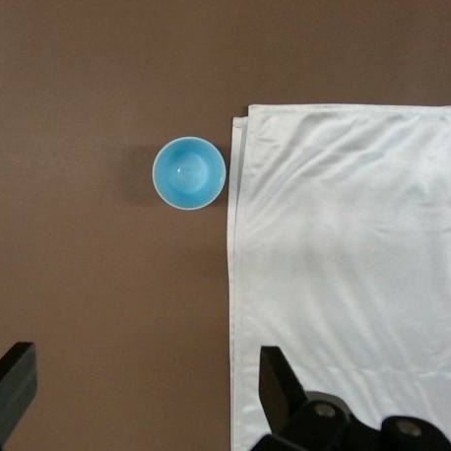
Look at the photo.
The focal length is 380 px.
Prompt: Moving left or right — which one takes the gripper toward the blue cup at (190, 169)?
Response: right

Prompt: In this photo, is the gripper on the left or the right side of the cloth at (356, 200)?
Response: left

